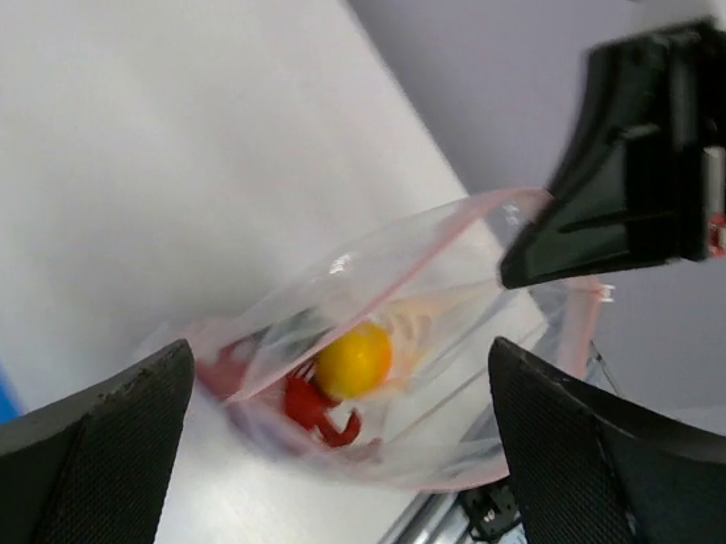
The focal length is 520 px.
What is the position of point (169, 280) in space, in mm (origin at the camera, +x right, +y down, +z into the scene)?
(-175, 7, 454)

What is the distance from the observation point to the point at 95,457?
8.8cm

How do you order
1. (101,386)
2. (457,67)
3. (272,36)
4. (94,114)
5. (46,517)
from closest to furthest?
(46,517), (101,386), (94,114), (272,36), (457,67)

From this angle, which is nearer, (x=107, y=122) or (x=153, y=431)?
(x=153, y=431)

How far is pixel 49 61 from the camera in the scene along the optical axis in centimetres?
46.1

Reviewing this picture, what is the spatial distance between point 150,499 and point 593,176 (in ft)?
0.697

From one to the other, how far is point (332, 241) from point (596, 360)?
503 millimetres

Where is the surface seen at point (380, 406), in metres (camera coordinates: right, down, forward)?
(0.018, 0.143, 0.547)

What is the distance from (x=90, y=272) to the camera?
0.416 m

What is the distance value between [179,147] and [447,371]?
0.397 metres

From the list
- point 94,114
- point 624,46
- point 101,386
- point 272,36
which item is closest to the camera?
point 101,386

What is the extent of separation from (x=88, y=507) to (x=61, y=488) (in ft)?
0.037

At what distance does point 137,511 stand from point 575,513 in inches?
3.46

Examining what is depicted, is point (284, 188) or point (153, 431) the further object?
point (284, 188)

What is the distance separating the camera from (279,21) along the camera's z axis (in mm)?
673

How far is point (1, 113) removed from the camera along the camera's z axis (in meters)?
0.419

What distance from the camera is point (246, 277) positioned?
1.660ft

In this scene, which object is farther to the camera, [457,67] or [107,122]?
[457,67]

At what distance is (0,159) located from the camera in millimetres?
406

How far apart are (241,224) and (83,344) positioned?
195 mm

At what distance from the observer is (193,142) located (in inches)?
20.64

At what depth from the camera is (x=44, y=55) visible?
46.0 cm

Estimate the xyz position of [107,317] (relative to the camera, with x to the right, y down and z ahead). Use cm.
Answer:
(-21.0, 3.7, 41.0)
